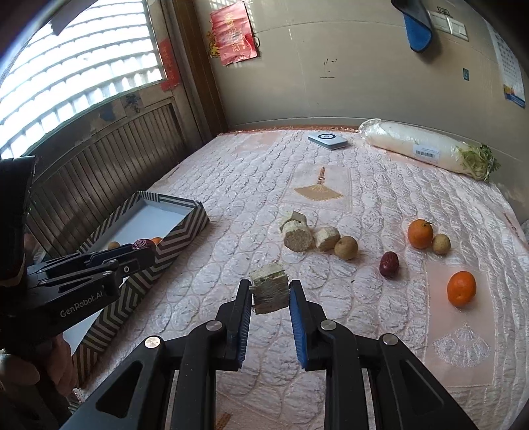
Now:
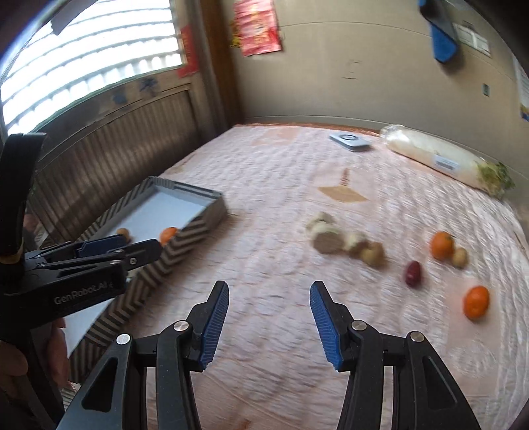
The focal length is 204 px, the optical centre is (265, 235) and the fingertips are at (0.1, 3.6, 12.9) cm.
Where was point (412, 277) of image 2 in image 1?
[387, 268]
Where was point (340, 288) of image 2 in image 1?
[313, 284]
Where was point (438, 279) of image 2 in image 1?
[418, 269]
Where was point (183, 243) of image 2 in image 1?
[167, 251]
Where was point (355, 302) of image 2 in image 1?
[328, 296]
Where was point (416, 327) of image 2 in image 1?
[395, 319]
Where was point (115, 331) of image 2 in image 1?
[110, 336]
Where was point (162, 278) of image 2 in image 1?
[149, 285]
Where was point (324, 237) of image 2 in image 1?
[295, 236]
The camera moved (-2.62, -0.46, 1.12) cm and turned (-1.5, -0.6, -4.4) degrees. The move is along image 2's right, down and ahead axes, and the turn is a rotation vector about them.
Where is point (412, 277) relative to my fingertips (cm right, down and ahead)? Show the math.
Match in image 1: (387, 268)
Lens distortion: too large to triangulate
Depth ≈ 15.6 cm
Right of the camera ≈ 14.2 cm
Down from the camera ≈ 4.0 cm
Offset = (right, down, depth) - fingertips = (14.2, 4.0, 15.6) - (0.1, 3.6, 12.9) = (14.1, 0.4, 2.7) cm
If I closed now, would that point be between the fingertips? no
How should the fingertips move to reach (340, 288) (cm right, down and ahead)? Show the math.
Match in image 1: (313, 284)
Lens distortion: too large to triangulate
Depth ≈ 18.0 cm
Right of the camera ≈ 7.1 cm
Down from the camera ≈ 5.0 cm
Offset = (right, down, depth) - fingertips = (7.1, 5.0, 18.0) - (0.1, 3.6, 12.9) = (7.0, 1.4, 5.1) cm
If I closed now, would that point be between the fingertips? no
